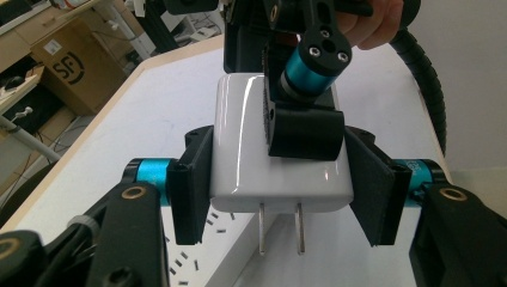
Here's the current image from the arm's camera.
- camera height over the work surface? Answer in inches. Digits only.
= 7.5
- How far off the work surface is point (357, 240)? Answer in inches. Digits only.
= 0.0
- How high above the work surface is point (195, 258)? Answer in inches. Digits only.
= 1.2
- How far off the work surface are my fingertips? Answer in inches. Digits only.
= 4.2
